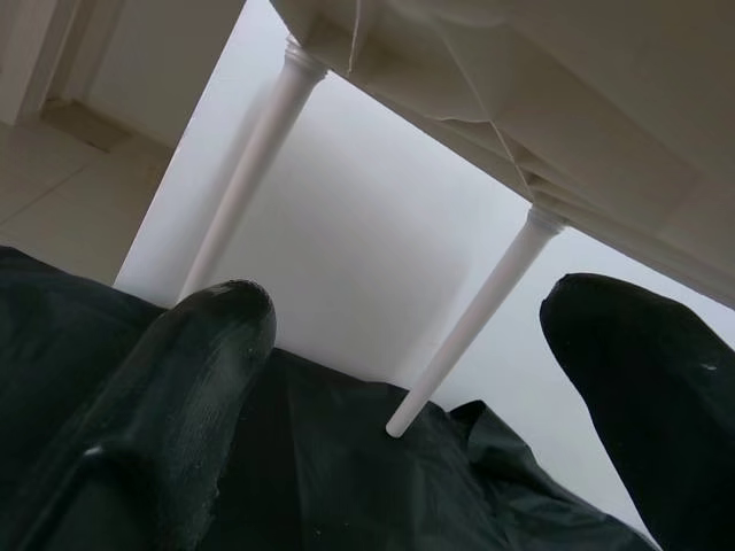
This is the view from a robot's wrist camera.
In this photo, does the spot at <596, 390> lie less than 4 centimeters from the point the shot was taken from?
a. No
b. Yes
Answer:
a
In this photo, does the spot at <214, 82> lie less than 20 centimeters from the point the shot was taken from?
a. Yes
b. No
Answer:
b
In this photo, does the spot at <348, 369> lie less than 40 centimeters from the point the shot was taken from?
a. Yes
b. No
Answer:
b
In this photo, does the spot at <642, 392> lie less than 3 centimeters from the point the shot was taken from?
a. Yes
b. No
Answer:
b
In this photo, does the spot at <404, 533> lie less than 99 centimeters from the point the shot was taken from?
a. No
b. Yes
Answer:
b
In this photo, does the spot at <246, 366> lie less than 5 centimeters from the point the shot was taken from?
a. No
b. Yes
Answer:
a
